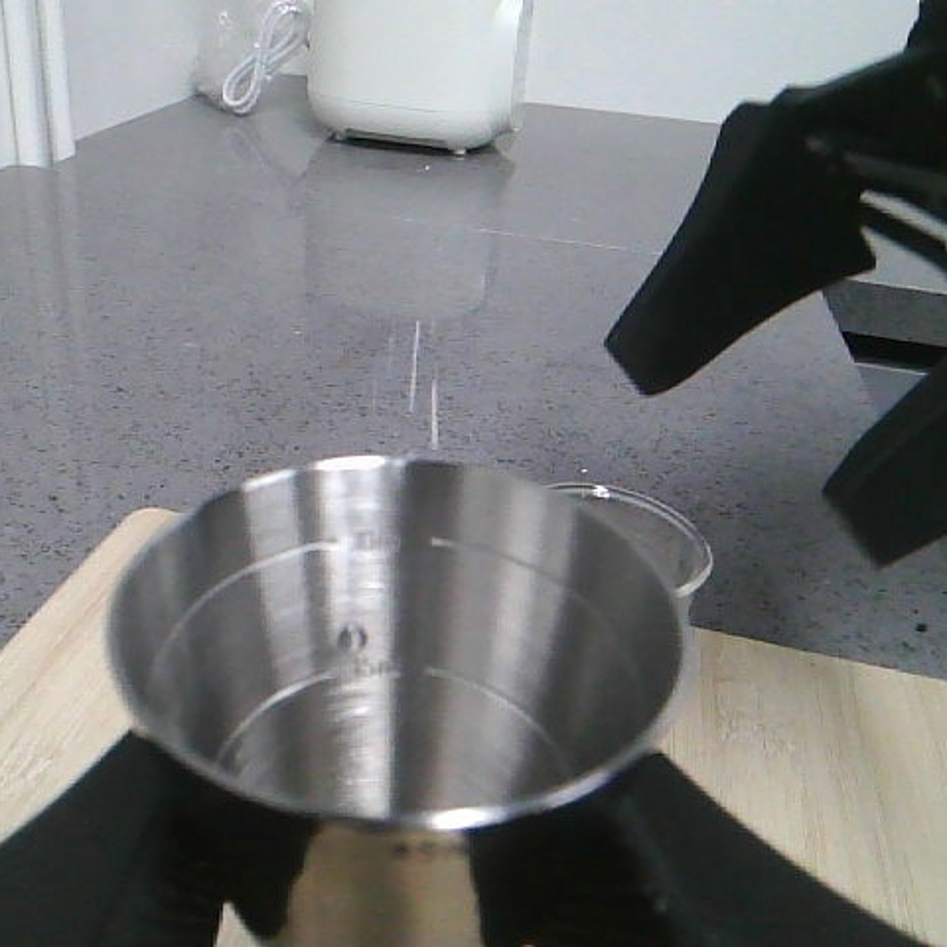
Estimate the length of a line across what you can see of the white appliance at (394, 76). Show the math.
Real span ≈ 20.8 cm
Endpoints: (308, 76), (523, 76)
Span in pixels = 523 - 308 = 215 px
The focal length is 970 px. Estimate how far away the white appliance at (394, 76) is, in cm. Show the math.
Distance = focal length * real span / span in pixels = 970 * 20.8 / 215 = 93.8 cm
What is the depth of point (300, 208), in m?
0.762
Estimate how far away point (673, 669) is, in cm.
8.2
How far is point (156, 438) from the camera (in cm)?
42.5
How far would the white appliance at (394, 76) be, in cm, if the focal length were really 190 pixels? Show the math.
Distance = focal length * real span / span in pixels = 190 * 20.8 / 215 = 18.4 cm
